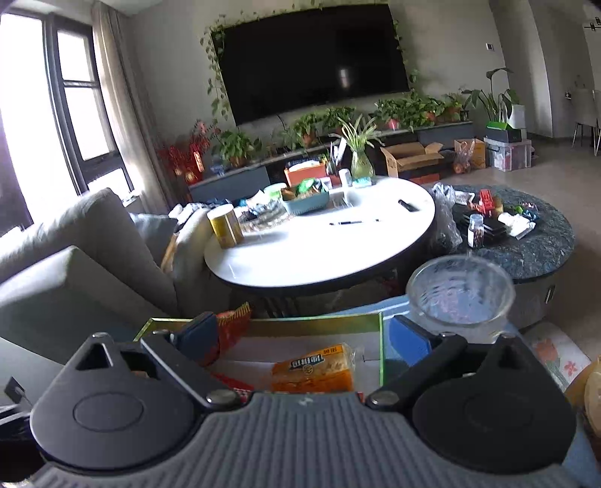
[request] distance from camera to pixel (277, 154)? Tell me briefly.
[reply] The depth is 2.25 meters.
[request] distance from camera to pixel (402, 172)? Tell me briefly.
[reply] The depth is 1.88 meters.
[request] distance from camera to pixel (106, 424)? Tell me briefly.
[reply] The depth is 0.04 meters.
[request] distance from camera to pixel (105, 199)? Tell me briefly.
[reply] The depth is 0.43 meters.
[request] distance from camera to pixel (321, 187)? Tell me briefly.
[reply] The depth is 1.01 meters.
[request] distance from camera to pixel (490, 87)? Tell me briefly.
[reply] The depth is 2.06 meters.
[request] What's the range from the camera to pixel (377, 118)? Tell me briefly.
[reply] Close to 2.19 meters.
